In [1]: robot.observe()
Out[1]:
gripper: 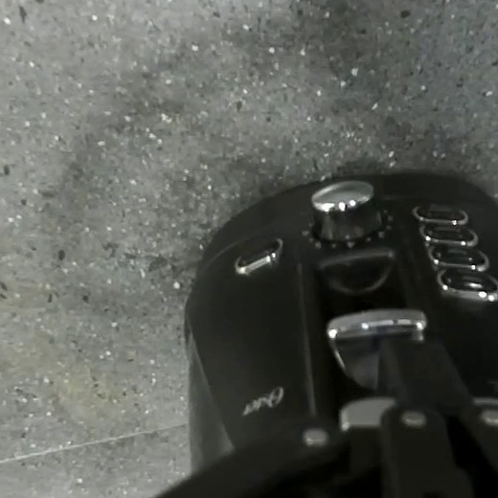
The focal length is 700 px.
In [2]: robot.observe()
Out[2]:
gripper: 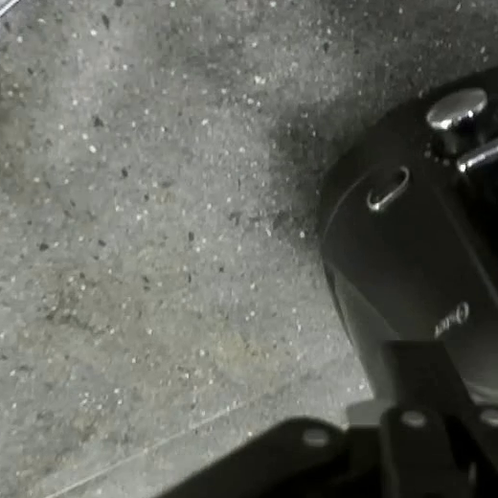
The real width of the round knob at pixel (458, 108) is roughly 0.020 m.
